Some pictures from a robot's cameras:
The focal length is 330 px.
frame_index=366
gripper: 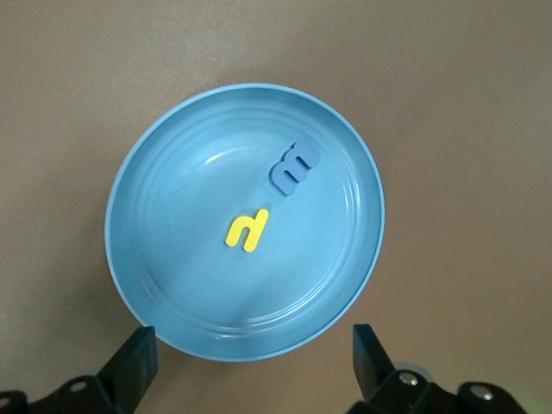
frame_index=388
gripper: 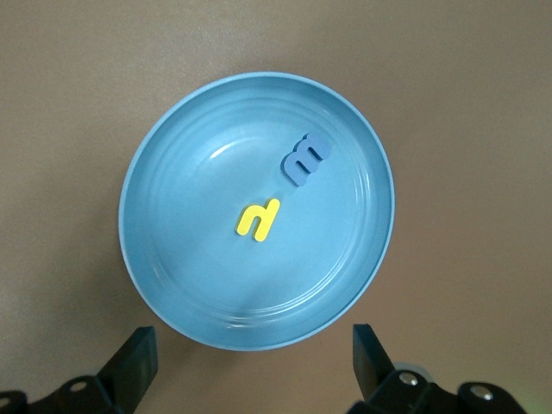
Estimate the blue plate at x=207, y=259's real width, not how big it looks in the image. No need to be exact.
0.19 metres
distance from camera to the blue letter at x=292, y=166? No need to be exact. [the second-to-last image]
0.24 metres
